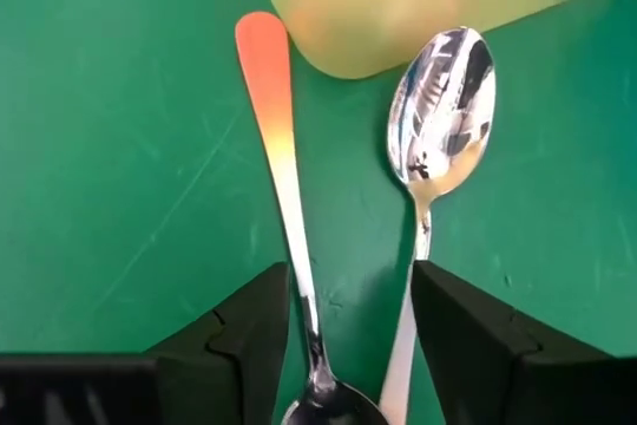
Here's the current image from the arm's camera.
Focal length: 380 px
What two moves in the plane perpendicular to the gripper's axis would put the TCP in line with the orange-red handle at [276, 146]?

2.3 centimetres left, 3.3 centimetres up

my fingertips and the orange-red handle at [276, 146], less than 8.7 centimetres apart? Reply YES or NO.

YES

